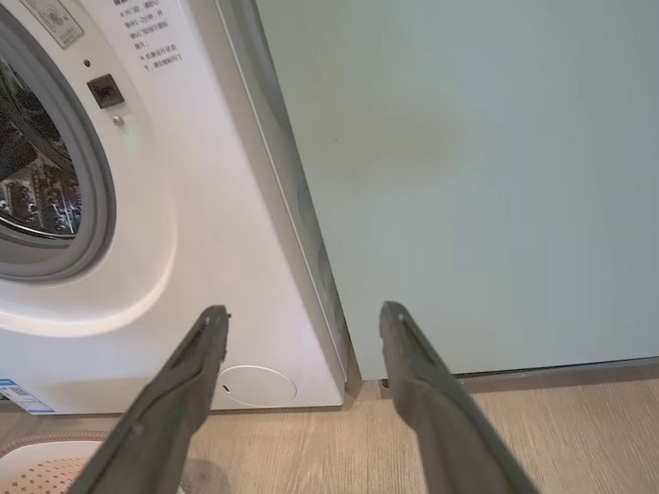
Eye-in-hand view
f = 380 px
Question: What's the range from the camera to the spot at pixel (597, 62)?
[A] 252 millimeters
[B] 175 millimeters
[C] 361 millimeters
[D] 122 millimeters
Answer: A

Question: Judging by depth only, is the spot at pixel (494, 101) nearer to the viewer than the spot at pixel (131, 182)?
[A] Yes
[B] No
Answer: A

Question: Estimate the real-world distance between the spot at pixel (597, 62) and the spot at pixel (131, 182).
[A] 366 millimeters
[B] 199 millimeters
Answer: A

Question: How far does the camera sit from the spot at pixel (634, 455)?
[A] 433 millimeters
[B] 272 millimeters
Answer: A

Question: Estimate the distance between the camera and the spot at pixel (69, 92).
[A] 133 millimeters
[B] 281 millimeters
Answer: B

